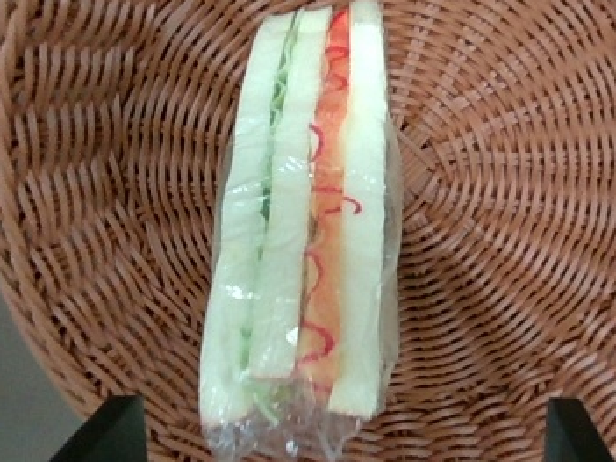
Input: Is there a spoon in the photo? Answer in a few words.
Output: No, there isn't.
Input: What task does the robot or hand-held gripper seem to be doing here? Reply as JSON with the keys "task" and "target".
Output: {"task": "picking up or placing an item", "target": "wrapped sandwich in a wicker basket"}
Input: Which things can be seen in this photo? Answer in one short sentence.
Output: A plastic-wrapped sandwich, a woven basket and two dark gripper tips are in view.
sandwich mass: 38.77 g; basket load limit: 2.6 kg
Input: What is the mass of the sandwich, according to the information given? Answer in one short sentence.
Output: The sandwich has a mass of 38.77 g.
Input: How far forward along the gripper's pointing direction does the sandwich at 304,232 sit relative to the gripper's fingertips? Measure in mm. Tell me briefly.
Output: Something like 36 mm.
